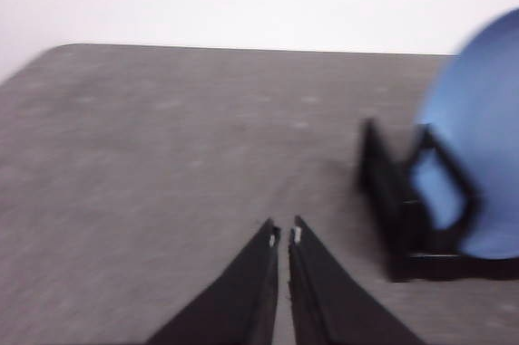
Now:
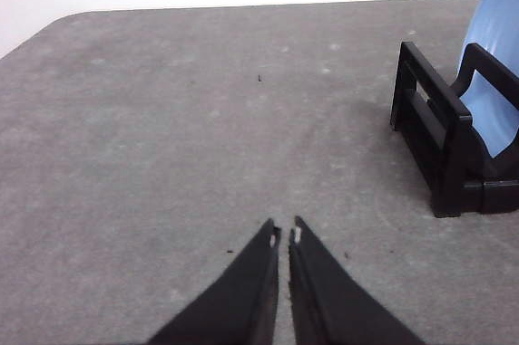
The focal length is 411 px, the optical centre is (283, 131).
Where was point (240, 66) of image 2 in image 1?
[223, 114]
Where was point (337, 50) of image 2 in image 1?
[312, 103]
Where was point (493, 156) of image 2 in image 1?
[440, 228]
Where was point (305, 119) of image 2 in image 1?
[279, 175]
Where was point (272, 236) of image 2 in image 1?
on the gripper
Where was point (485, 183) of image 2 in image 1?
[431, 255]
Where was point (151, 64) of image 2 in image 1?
[138, 106]
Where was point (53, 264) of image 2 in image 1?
[43, 310]
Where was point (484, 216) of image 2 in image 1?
[428, 281]
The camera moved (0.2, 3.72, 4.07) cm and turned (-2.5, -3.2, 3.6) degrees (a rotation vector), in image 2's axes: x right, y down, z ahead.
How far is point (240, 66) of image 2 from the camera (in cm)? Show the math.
Match in image 1: (223, 114)
Lens distortion: small
Corrected for the turn = (223, 114) rotated by (2.5, 3.2, -3.6) degrees = (245, 99)
Parallax in y = 99 - 66 = 33 px
Pixels from centre = 99 - 131 = -32 px
Depth = (focal length · move down - pixels from centre · move ahead) / parallax = (411 · 3.72 - (-32) · 4.07) / 33 = (1528.92 - (-130.24)) / 33 = 1659.16 / 33 = 50.3 cm
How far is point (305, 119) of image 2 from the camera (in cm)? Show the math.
Match in image 1: (279, 175)
Lens distortion: small
Corrected for the turn = (279, 175) rotated by (2.5, 3.2, -3.6) degrees = (304, 156)
Parallax in y = 156 - 119 = 37 px
Pixels from centre = 156 - 131 = 25 px
Depth = (focal length · move down - pixels from centre · move ahead) / parallax = (411 · 3.72 - 25 · 4.07) / 37 = (1528.92 - 101.75) / 37 = 1427.17 / 37 = 38.6 cm
